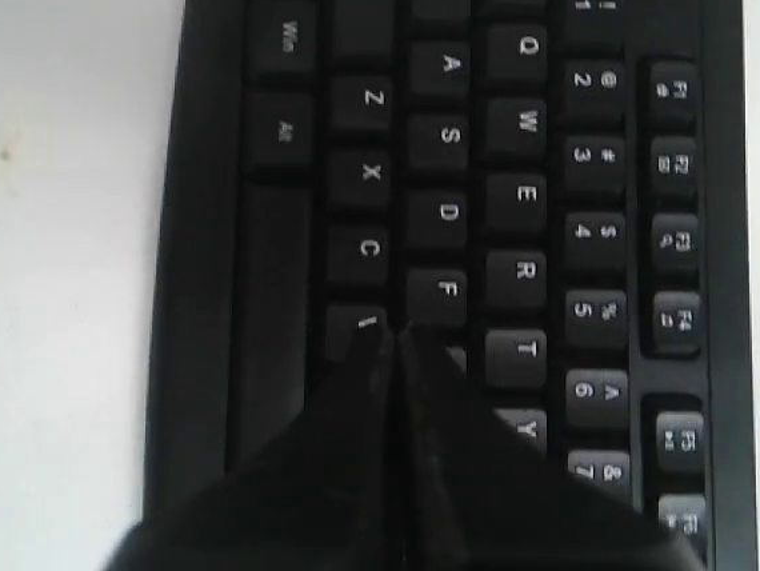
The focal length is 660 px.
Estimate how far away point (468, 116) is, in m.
0.165
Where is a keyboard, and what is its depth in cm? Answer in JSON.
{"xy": [470, 134], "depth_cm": 16.5}
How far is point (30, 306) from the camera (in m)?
0.174
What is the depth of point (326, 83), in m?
0.164
